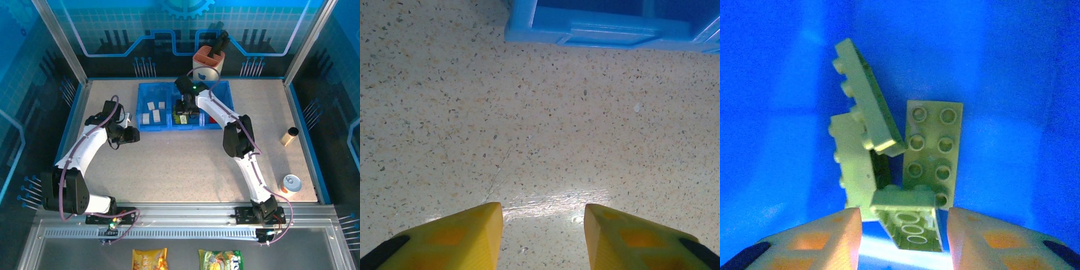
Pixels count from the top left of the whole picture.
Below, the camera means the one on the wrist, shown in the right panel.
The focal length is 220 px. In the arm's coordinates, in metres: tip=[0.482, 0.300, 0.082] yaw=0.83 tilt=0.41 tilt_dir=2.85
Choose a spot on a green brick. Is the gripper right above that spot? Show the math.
Green brick: pixel (908, 222)
Spot straight below the gripper: (908, 207)
Error right in the image: about -0.002 m
Error up in the image: about -0.011 m
Image right, in the arm's axes = (cos(yaw), sin(yaw)) = (cos(0.83), sin(0.83)) = (0.675, 0.738)
Image up, in the arm's axes = (-sin(yaw), cos(yaw)) = (-0.738, 0.675)
Move = error right * image right + error up * image up = -0.002 * (0.675, 0.738) + (-0.011) * (-0.738, 0.675) = (0.007, -0.009) m
Goal = tip + move = (0.482, 0.300) + (0.007, -0.009) = (0.489, 0.291) m
Length of the move = sqrt(0.007^2 + (-0.009)^2) = 0.011 m
Lined up (within 0.02 m)? 0.011 < 0.02, so yes
